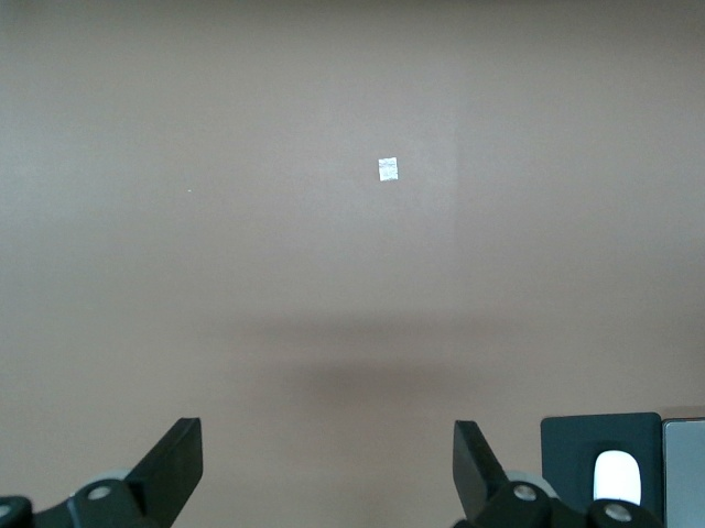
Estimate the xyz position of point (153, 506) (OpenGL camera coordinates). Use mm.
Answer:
(-56, -66, -117)

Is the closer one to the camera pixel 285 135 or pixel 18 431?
pixel 285 135

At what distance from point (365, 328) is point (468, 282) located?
6.12 inches

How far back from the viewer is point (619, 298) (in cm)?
56.9

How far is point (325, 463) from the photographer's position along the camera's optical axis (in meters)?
0.62

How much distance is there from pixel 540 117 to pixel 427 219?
7.70 inches

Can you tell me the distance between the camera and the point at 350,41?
21.96 inches

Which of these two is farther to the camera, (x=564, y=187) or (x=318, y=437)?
(x=318, y=437)

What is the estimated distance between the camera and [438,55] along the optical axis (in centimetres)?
55.2

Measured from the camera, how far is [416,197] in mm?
574

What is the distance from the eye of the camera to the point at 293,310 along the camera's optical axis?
0.60 m

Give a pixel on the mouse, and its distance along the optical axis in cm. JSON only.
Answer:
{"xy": [617, 479], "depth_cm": 57.1}

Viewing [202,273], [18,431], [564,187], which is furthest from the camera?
[18,431]

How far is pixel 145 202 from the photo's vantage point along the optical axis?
600 mm

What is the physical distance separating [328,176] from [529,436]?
455 mm

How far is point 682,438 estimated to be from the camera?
56.9 cm

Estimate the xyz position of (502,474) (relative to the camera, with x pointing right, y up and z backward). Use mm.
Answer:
(40, -56, -115)

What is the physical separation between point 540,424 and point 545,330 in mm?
133
